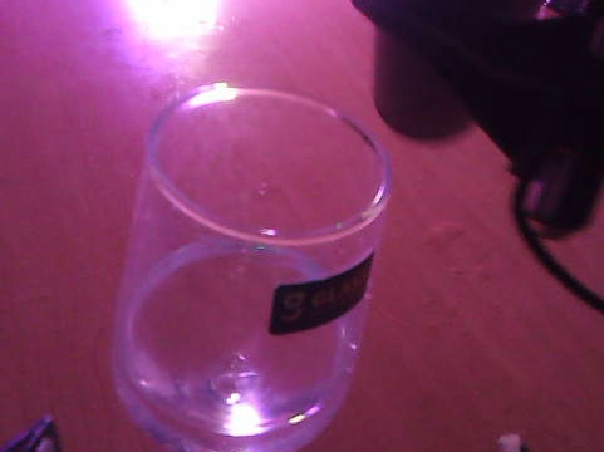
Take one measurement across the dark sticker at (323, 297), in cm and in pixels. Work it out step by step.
True span ≈ 2.4 cm
Edges: (272, 315), (367, 282)
Span in the image = √((367 - 272)² + (315 - 282)²) = 101 px
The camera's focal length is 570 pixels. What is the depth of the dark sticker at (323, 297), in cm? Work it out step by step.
Depth = focal length · true span / span in the image = 570 · 2.4 / 101 = 13.5 cm
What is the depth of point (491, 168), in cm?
53.2
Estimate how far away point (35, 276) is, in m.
0.36
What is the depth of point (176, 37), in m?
0.60
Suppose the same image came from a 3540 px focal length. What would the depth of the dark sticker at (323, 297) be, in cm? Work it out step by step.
Depth = focal length · true span / span in the image = 3540 · 2.4 / 101 = 84.1 cm
